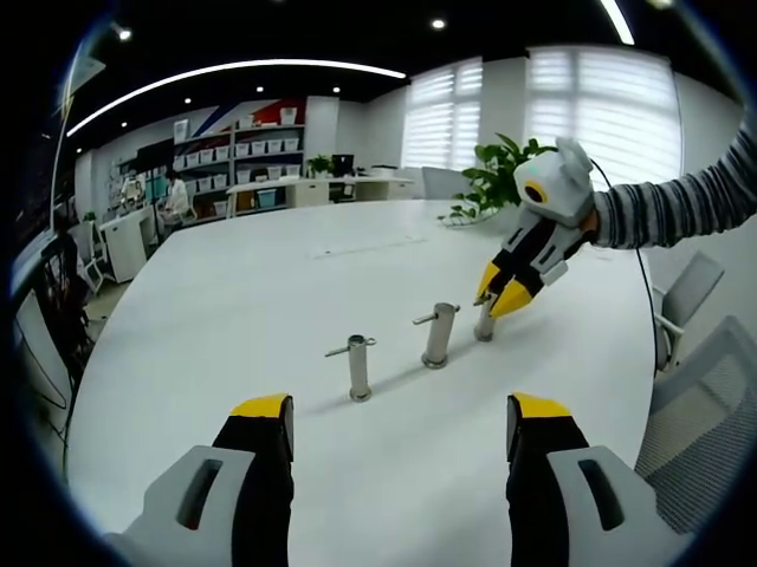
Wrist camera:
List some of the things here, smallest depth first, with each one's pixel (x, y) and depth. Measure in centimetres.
1. green potted plant: [493, 186], 74.8 cm
2. white desk: [309, 191], 254.6 cm
3. green potted plant: [321, 165], 289.9 cm
4. white window blind: [441, 118], 305.2 cm
5. white storage bin: [207, 155], 324.9 cm
6. white storage bin: [205, 184], 346.6 cm
7. white storage bin: [220, 181], 361.5 cm
8. white storage bin: [258, 148], 370.8 cm
9. white storage bin: [288, 115], 371.6 cm
10. white storage bin: [291, 144], 403.9 cm

